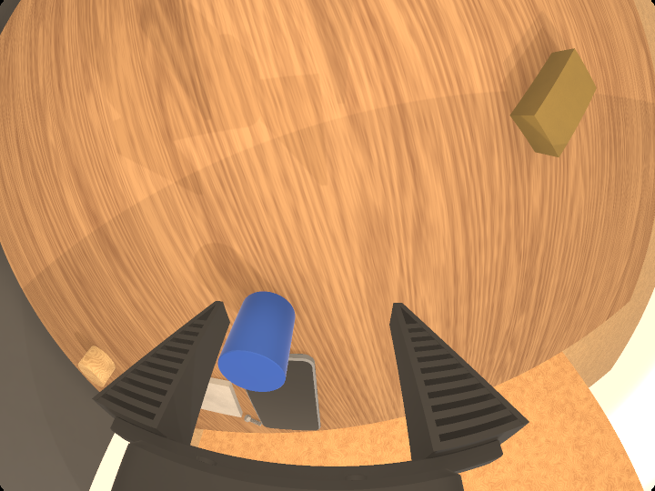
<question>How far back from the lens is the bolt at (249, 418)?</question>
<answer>0.262 m.</answer>
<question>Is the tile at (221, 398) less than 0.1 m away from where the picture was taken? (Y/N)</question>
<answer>N.</answer>
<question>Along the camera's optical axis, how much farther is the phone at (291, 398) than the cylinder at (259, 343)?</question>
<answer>0.096 m.</answer>
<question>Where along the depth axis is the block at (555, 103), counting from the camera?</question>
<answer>0.094 m.</answer>
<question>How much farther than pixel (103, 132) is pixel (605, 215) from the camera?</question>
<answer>0.023 m.</answer>
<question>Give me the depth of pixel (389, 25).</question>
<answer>0.105 m.</answer>
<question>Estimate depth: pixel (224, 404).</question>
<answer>0.246 m.</answer>
